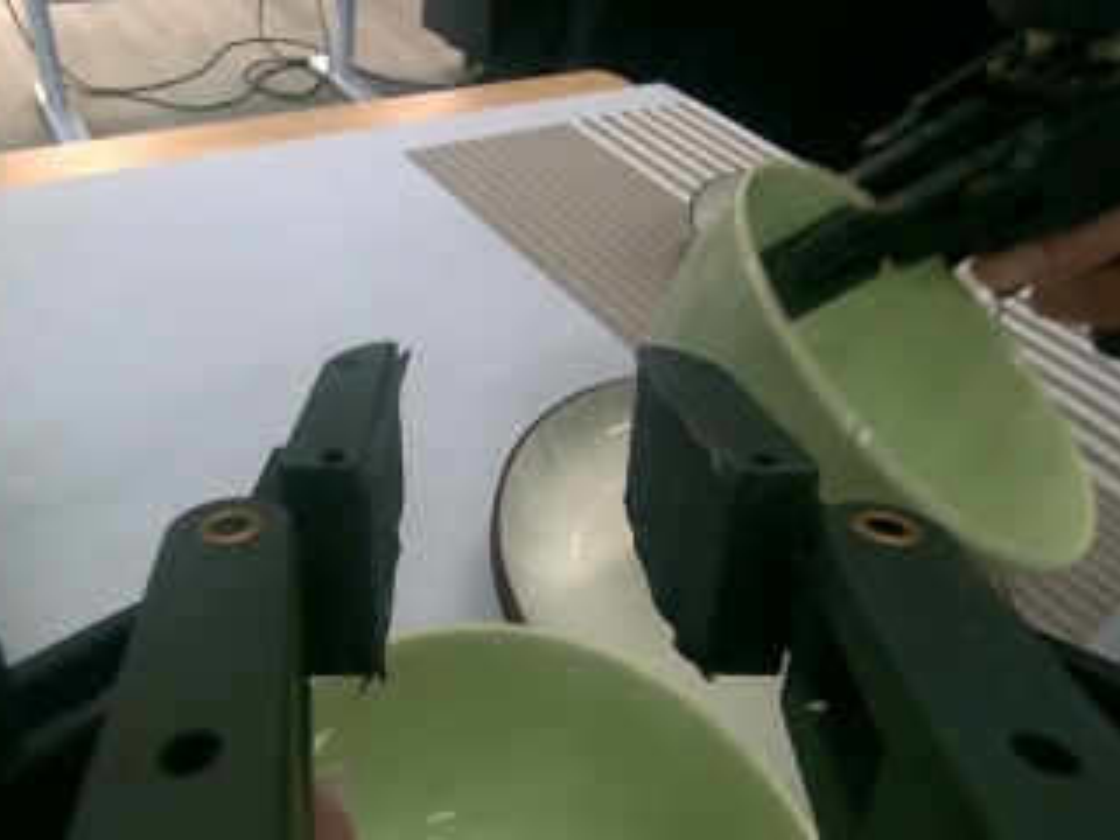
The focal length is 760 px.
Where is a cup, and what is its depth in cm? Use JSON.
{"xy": [894, 379], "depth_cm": 23.8}
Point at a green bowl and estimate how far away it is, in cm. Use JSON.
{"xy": [516, 740], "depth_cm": 18.2}
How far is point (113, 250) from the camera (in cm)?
39.5
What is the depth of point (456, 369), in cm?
36.6
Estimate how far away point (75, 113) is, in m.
1.744
